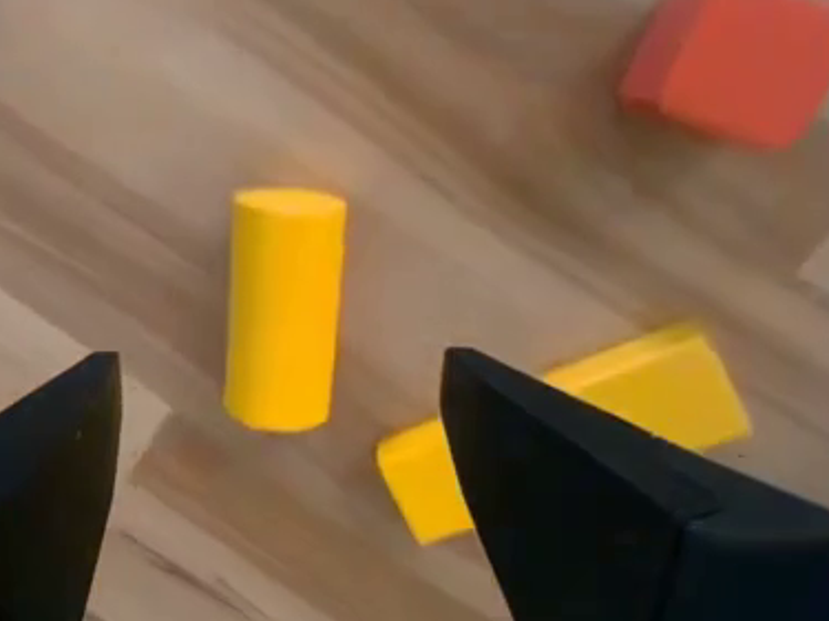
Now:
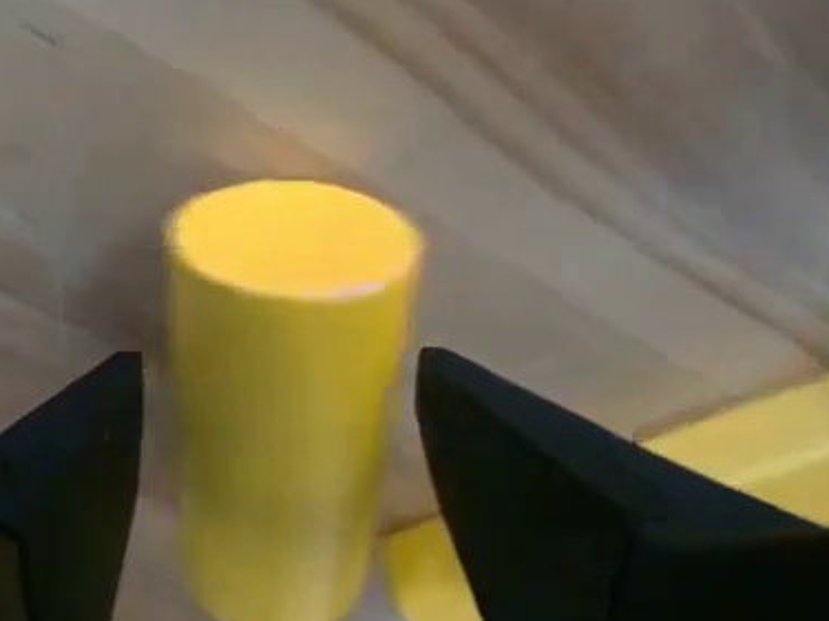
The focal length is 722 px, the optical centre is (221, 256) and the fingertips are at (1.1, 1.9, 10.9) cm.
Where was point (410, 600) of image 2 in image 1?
[385, 462]
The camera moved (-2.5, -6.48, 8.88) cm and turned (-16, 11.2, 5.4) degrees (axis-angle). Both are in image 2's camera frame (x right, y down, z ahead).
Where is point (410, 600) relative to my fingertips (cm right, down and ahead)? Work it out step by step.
In image 1: (385, 462)
Lens distortion: small
With the camera's turn undone = (385, 462) rotated by (16, -11.2, -5.4) degrees = (245, 244)
Shift in y = 244 - 600 = -356 px
Pixels from centre = 244 - 256 = -12 px
Depth = (focal length * move down - pixels from centre * move ahead) / shift = (722 * (-6.48) - (-12) * 8.88) / (-356) = (-4678.56 - (-106.56)) / (-356) = -4572 / (-356) = 12.8 cm
Right of the camera = (x - centre x) * depth / focal length = (410 - 221) * 12.8 / 722 = 3.4 cm
Down from the camera = (y - centre y) * depth / focal length = (600 - 256) * 12.8 / 722 = 6.1 cm
Offset = (right, down, depth) - fingertips = (3.4, 6.1, 12.8) - (1.1, 1.9, 10.9) = (2.3, 4.2, 1.9) cm
Would closing now pinch that exact spot? no
